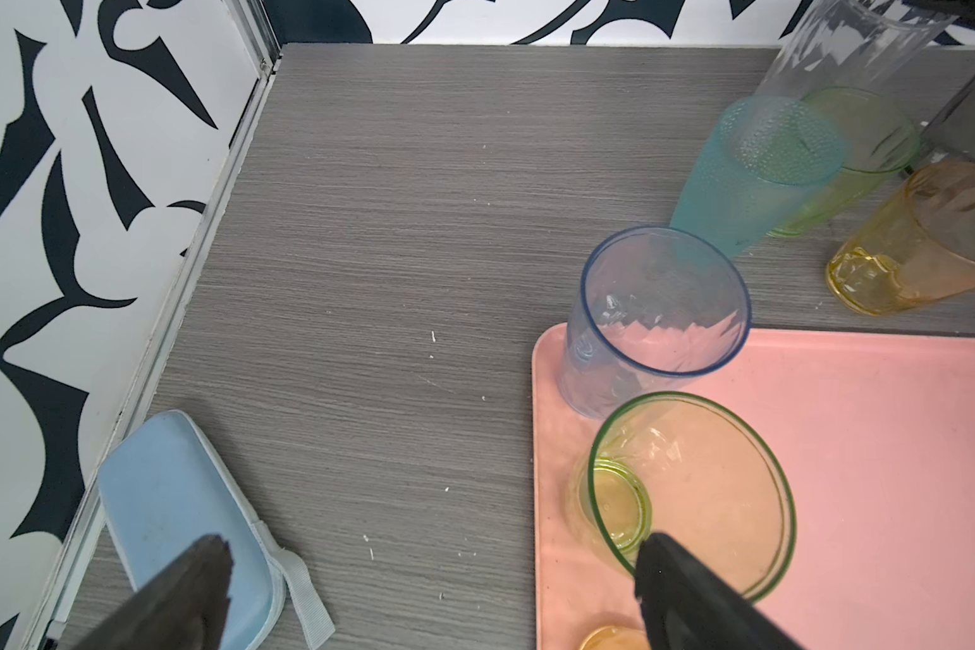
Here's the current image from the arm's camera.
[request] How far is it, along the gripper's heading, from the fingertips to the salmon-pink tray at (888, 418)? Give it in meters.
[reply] 0.187 meters
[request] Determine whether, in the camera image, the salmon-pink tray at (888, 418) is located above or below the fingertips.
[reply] above
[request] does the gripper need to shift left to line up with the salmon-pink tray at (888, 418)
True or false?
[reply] false
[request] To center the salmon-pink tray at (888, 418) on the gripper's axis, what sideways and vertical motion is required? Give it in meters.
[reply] right: 0.349 meters and down: 0.119 meters
